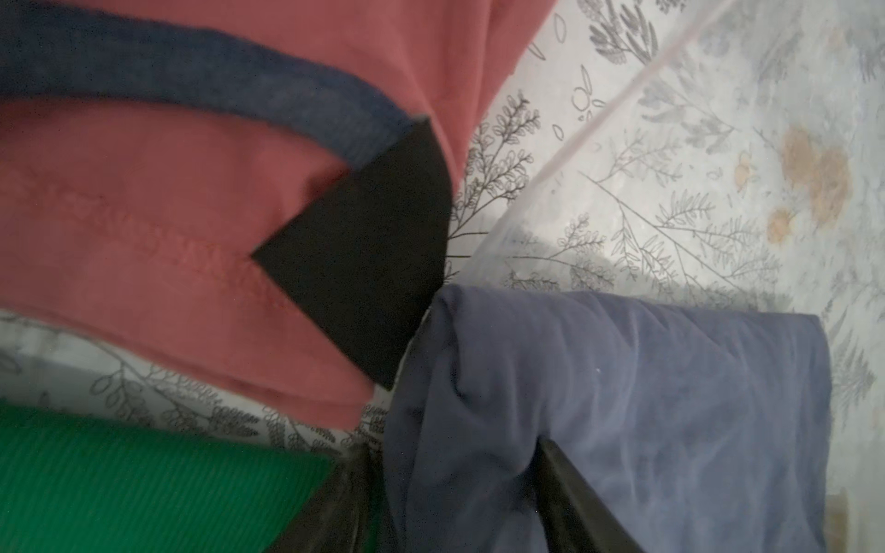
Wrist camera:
1. Depth to the navy garment at pixel [680, 402], please. Report lengths in inches. No need to be exact. Just the number.
5
2. Whether the cloth at pixel [182, 185] is to the gripper's right.
No
3. How should the TCP move vertically in its camera image, up or down, to point straight at the cloth at pixel [182, 185]?
up
4. From the jaws, how far left or right is the navy garment at pixel [680, 402] (inches)? No need to be exact. Just the number. Use signs: + is right.
4
